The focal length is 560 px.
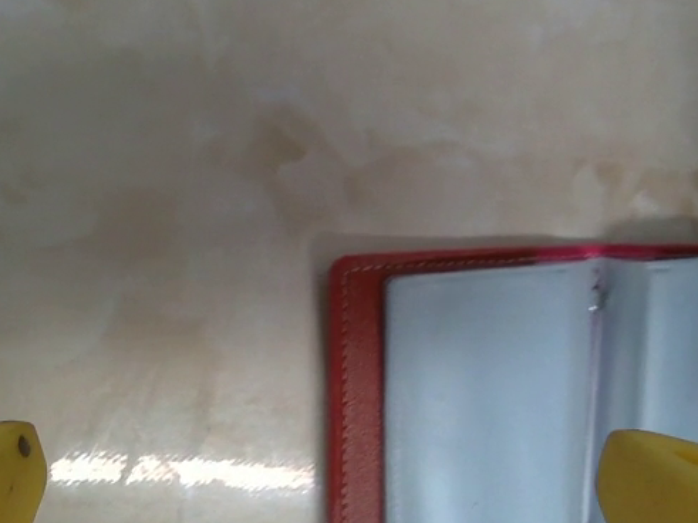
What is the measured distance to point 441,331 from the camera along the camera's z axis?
0.14 metres

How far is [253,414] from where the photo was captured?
0.14 m

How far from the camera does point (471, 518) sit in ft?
0.49

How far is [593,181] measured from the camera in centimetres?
16.1

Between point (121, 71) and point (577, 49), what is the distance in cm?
11.8

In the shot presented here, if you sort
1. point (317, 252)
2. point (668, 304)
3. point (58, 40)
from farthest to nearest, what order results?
point (668, 304) → point (317, 252) → point (58, 40)

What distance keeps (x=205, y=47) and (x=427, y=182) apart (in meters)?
0.06

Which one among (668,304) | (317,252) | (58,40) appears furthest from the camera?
(668,304)

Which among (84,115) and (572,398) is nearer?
(84,115)

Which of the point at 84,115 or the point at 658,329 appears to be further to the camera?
the point at 658,329

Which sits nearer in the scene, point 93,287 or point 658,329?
point 93,287

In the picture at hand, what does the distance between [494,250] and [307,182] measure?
0.175 ft

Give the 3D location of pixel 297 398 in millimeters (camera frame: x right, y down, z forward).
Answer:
(-13, 34, 140)

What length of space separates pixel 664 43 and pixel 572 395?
104 mm

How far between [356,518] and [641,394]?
0.280ft

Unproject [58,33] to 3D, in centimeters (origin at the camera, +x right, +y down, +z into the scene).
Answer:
(-6.0, -4.7, 11.0)

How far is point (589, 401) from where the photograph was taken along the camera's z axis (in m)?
0.16

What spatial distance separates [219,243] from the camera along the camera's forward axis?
128mm

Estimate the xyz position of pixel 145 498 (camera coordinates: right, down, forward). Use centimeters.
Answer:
(-4.8, 5.6, 13.0)

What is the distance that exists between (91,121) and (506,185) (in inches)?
4.09

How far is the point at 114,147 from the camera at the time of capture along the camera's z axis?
11.7 cm

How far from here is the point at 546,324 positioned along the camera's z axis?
0.15m

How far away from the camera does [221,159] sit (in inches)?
4.93
